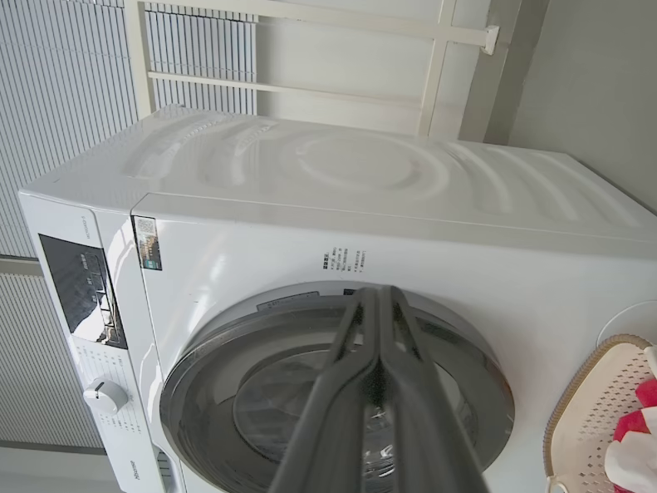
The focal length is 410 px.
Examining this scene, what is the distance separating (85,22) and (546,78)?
1409mm

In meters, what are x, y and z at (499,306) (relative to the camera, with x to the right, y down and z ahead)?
(0.222, 0.078, 0.510)

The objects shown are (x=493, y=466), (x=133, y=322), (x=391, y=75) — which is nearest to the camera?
(x=133, y=322)

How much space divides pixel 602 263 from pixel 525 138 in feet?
2.574

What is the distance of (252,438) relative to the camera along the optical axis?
25.60 inches

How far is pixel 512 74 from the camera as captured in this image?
1171 mm

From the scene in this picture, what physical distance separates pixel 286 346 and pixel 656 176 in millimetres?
665

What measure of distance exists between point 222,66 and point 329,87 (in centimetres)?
32.6

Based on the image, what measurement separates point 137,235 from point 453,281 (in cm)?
38.7

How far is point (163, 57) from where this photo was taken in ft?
3.932

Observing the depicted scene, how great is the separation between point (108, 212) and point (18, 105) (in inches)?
53.20

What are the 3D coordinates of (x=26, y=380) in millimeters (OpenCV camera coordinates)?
(-1458, 647, 2020)

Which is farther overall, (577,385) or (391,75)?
(391,75)

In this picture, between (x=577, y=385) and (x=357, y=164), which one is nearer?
(x=577, y=385)

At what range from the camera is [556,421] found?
1.941 ft

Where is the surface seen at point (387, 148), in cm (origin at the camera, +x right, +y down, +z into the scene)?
(11.3, -18.9, 78.9)

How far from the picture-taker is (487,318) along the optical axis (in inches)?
20.53

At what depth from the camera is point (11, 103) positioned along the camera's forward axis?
1480 mm

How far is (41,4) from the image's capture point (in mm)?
1338

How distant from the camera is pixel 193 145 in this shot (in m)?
0.690

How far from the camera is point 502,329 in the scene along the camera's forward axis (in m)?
0.528

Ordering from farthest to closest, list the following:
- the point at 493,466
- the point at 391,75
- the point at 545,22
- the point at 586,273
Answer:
the point at 391,75
the point at 545,22
the point at 493,466
the point at 586,273

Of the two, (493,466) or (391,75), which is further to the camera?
(391,75)
